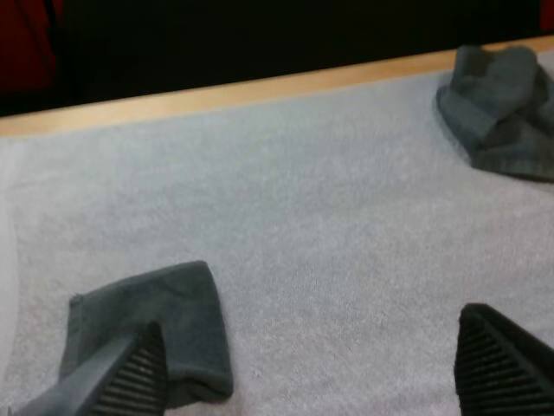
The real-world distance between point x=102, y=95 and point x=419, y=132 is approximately 27.6 inches.
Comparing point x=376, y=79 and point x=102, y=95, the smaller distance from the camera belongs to point x=376, y=79.
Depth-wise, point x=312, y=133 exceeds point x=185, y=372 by 10.7 inches.
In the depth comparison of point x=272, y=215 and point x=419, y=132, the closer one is point x=272, y=215.
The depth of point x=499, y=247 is 23.2 inches.
